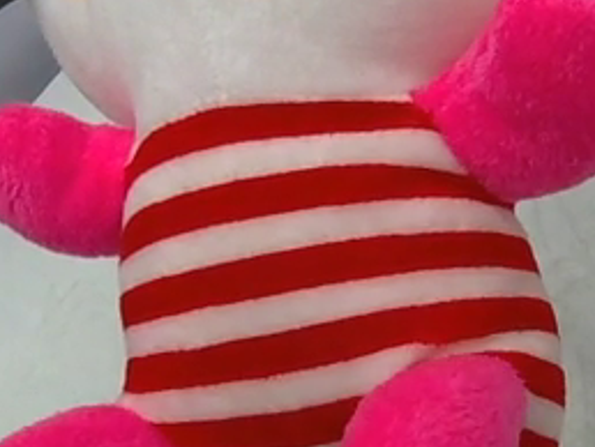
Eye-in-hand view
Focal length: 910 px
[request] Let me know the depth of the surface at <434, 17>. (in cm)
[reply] 14.9 centimeters
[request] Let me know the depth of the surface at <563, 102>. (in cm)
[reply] 13.5 centimeters
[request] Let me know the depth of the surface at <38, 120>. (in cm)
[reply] 18.4 centimeters
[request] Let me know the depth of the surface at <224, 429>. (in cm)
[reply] 15.0 centimeters
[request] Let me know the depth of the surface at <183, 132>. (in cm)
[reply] 16.2 centimeters
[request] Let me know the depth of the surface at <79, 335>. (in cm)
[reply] 52.6 centimeters
